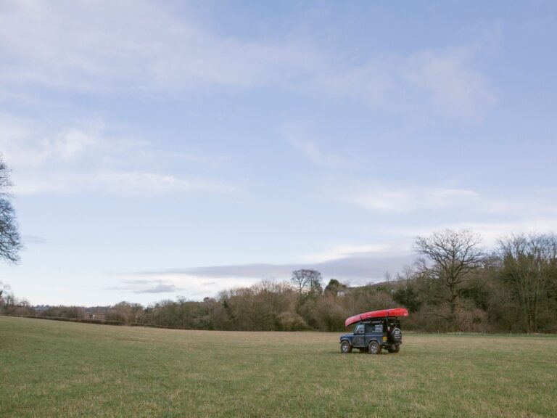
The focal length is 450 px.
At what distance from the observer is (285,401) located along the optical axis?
469 inches

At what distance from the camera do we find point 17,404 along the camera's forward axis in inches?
460

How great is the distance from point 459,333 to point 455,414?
5717 centimetres

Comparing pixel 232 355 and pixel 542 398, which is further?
pixel 232 355

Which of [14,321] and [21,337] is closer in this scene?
[21,337]

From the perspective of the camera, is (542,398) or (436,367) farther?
(436,367)

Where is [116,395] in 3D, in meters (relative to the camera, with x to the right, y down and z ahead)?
(-4.66, 5.35, 12.98)

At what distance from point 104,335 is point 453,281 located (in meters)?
50.4

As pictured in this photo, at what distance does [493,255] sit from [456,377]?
64.5 m

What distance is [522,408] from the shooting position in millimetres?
10898

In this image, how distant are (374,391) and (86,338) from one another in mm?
32798

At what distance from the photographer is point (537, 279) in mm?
63656

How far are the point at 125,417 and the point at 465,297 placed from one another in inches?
2926

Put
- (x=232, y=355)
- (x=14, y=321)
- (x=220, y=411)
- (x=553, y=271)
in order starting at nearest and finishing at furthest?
(x=220, y=411)
(x=232, y=355)
(x=14, y=321)
(x=553, y=271)

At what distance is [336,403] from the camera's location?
11.7 meters

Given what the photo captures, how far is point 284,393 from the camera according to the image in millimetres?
13055

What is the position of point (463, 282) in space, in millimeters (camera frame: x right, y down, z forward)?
(30158, 11981, 73438)

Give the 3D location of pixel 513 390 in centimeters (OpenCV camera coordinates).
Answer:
(691, 535, 1329)

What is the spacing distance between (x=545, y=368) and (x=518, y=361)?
268 cm

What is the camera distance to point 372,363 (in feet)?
69.3

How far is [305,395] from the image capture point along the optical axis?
1282 centimetres

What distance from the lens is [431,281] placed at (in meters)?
72.9

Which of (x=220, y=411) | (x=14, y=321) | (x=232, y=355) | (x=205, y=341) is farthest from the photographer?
(x=14, y=321)
